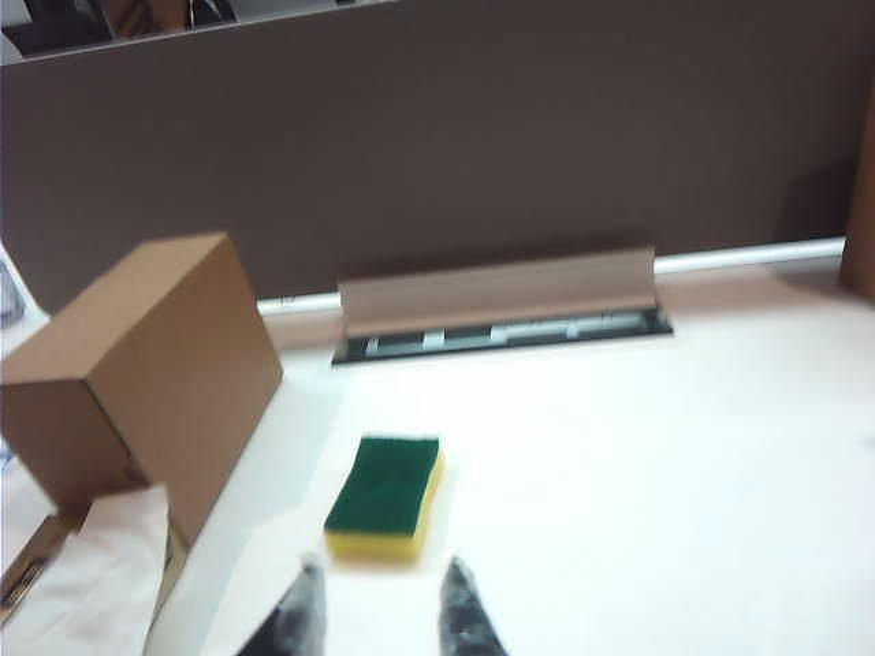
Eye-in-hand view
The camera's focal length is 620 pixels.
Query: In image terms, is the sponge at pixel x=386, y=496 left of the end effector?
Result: Yes
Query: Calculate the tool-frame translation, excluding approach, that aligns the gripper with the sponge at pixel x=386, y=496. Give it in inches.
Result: 1.6 inches left, then 10.9 inches down
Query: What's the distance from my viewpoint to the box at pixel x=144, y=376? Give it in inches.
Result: 17.9 inches
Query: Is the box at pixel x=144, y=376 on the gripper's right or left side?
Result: Left
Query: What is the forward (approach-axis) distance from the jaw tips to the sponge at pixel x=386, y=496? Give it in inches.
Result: 10.7 inches
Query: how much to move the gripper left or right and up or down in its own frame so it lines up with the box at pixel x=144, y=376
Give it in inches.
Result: 8.6 inches left, then 7.4 inches down
